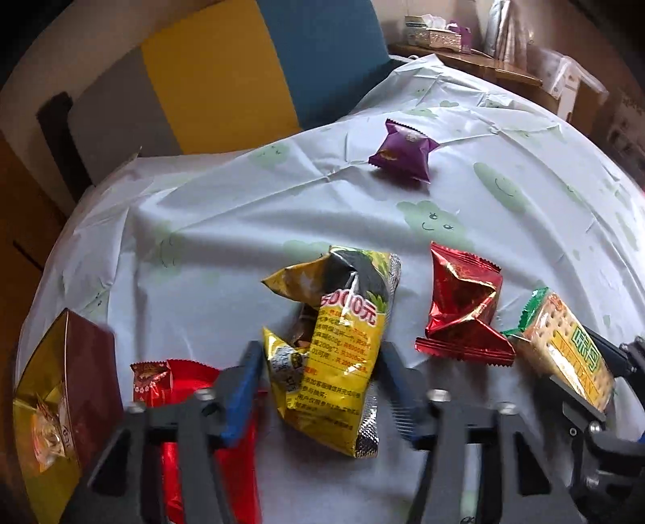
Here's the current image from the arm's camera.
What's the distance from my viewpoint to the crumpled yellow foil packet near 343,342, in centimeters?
It's roughly 9.5cm from the lens.
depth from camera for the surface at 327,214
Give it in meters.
It's 0.180m away.
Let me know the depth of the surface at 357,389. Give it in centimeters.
It's roughly 8.9cm from the lens.
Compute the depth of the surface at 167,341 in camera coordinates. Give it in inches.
It's about 5.7in away.
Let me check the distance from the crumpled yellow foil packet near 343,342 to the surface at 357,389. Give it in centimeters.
Roughly 2.0cm in a straight line.
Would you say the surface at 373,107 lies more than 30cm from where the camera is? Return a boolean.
true
